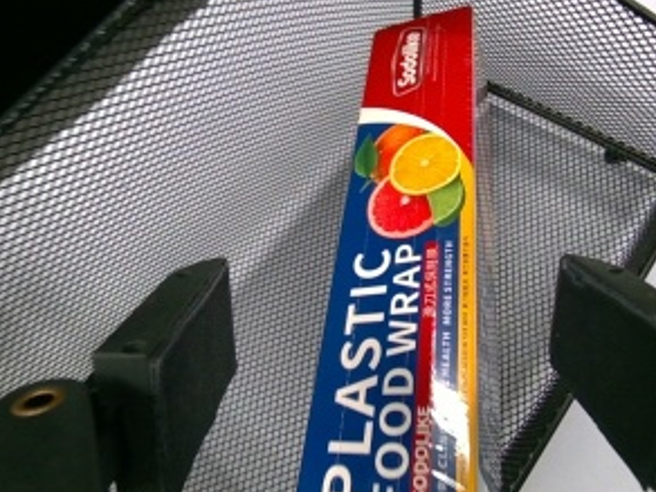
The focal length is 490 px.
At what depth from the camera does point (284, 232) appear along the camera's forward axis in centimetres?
29.4

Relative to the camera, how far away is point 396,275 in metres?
0.169

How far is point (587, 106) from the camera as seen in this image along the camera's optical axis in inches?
9.98

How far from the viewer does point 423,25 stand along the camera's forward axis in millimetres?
247

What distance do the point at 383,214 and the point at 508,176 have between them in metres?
0.127

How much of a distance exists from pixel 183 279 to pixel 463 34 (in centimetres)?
20.0

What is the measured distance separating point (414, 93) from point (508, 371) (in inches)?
5.54

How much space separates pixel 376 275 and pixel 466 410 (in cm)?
5.5

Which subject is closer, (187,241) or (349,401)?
(349,401)

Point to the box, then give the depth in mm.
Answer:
(412, 210), 182 mm

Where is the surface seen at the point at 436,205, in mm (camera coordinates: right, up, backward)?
(40, 15, -179)

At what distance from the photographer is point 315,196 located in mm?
301

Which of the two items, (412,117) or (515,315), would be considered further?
(515,315)

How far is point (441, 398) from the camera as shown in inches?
5.51

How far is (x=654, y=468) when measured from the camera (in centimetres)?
6.7

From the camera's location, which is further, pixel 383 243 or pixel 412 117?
pixel 412 117

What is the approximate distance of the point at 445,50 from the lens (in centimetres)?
22.9

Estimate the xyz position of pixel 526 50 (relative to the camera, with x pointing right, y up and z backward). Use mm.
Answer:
(105, 103, -253)
